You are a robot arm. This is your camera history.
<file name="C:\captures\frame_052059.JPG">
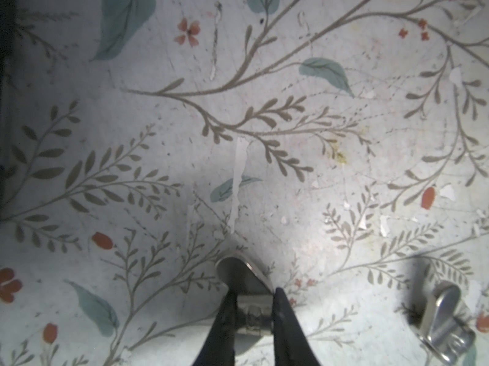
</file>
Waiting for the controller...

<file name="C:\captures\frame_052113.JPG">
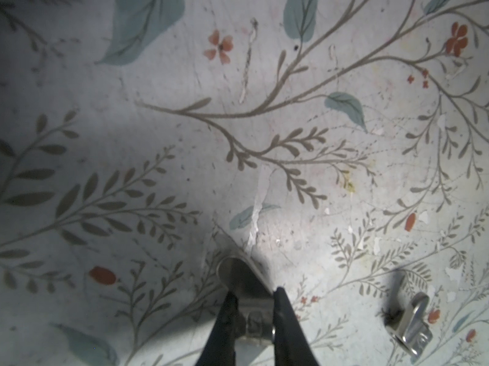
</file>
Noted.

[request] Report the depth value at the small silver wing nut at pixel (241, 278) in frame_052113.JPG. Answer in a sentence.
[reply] The camera sees the small silver wing nut at pixel (241, 278) in frame_052113.JPG at a depth of 0.087 m.
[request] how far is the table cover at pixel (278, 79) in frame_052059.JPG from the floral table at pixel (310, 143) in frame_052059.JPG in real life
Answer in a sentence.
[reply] The estimated distance from the table cover at pixel (278, 79) in frame_052059.JPG to the floral table at pixel (310, 143) in frame_052059.JPG is 0.030 m.
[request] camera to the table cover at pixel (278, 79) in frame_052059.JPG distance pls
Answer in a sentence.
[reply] The table cover at pixel (278, 79) in frame_052059.JPG appears at a camera distance of 0.091 m.
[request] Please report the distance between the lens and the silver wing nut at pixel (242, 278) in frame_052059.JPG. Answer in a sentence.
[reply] The camera sees the silver wing nut at pixel (242, 278) in frame_052059.JPG at a depth of 0.095 m.
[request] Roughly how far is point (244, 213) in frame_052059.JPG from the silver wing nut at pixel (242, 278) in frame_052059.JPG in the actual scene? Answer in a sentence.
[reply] Going straight from point (244, 213) in frame_052059.JPG to the silver wing nut at pixel (242, 278) in frame_052059.JPG covers 0.028 m.
